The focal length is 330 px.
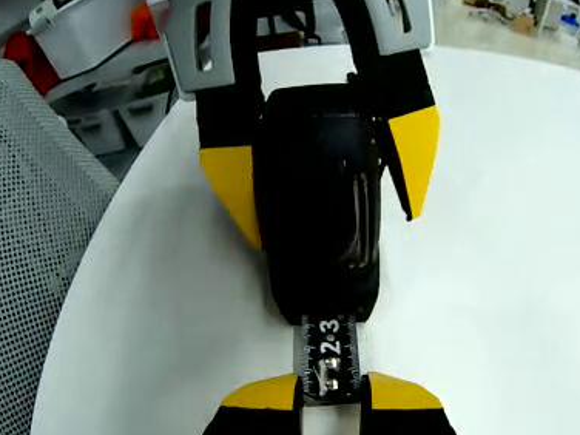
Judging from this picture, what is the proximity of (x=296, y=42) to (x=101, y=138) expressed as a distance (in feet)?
3.396

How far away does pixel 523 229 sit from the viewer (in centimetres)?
15.6

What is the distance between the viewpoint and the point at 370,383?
9.5 cm

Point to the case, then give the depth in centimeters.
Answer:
(318, 198), 11.4 centimeters

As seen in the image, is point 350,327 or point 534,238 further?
point 534,238

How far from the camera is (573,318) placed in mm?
114

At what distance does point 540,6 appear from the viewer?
2371mm

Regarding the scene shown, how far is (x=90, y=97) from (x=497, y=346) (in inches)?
71.86

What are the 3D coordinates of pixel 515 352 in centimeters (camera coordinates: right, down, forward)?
(10.0, 6.3, 11.3)

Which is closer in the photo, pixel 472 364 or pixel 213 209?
pixel 472 364

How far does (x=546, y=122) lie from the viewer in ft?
0.730

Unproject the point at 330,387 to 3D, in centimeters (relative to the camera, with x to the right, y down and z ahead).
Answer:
(1.4, 6.5, 11.2)

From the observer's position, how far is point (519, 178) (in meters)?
0.182

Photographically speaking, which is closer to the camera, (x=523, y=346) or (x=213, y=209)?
(x=523, y=346)

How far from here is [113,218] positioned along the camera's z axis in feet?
0.693

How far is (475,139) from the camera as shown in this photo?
215 millimetres

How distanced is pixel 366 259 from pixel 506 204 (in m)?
0.118

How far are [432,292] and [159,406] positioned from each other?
5.51 inches
